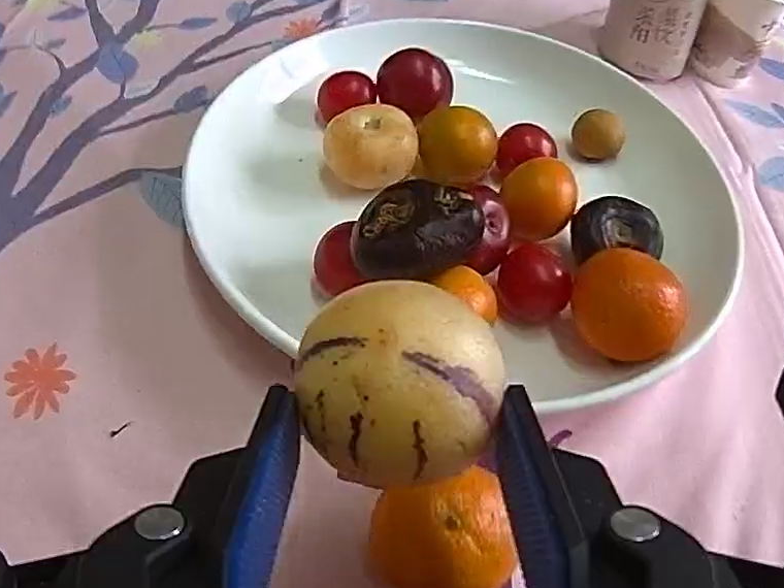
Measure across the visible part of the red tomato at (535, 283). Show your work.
Physical size ≈ 3.1 cm
Edge pixels: (535, 243), (535, 323)
Size in pixels = 323 − 243 = 80 px
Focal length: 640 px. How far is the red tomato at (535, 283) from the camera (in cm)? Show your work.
Distance = focal length × physical size ÷ size in pixels = 640 × 3.1 ÷ 80 = 24.8 cm
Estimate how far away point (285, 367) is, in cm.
24.0
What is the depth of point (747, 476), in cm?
21.9
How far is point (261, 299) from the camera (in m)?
0.234
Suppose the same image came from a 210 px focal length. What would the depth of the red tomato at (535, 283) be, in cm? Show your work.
Distance = focal length × physical size ÷ size in pixels = 210 × 3.1 ÷ 80 = 8.1 cm
